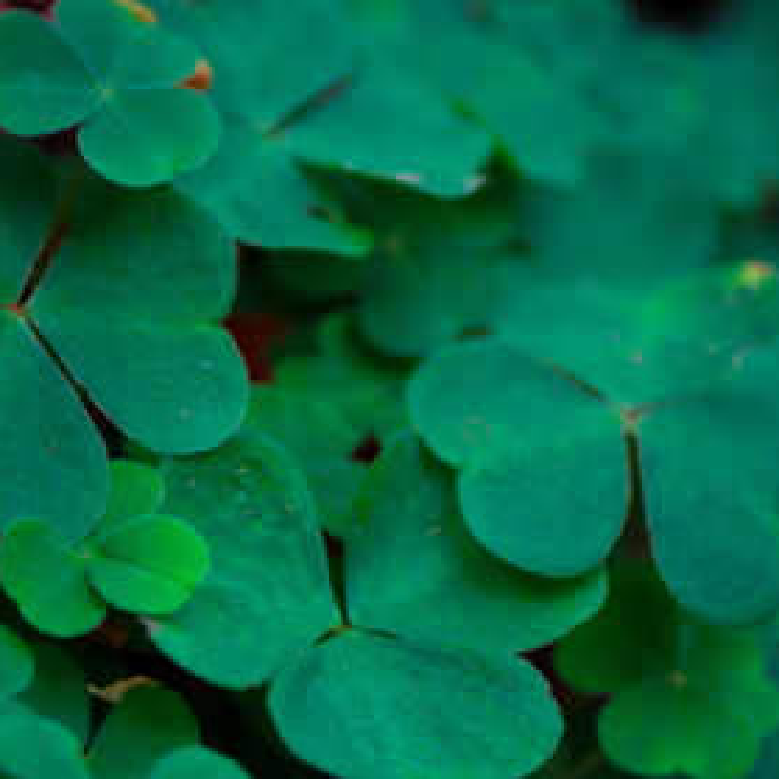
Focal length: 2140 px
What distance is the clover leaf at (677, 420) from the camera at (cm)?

16.2

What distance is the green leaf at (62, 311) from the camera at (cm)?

15.2

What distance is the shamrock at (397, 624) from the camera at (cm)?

14.9

